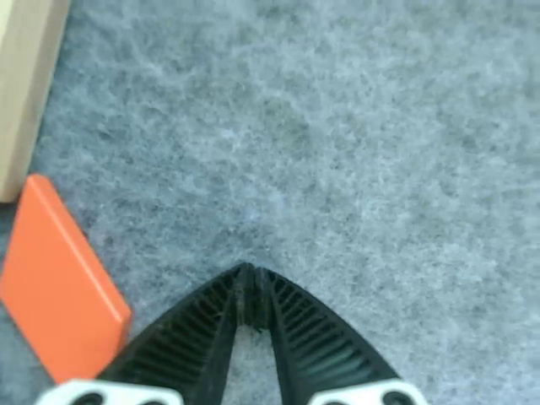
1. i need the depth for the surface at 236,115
~13.4 centimetres
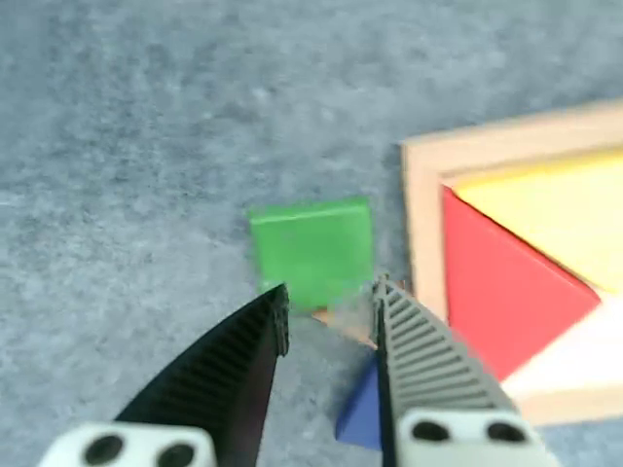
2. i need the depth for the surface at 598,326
~15.2 centimetres
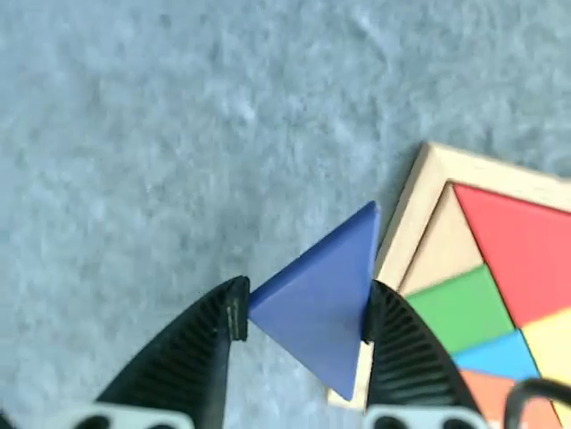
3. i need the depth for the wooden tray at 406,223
~14.5 centimetres
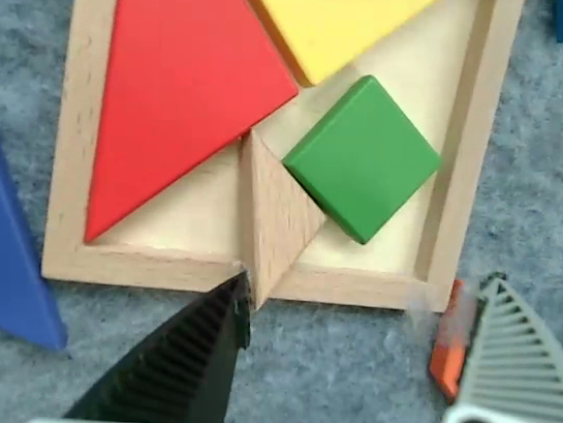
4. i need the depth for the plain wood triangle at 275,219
~13.0 centimetres
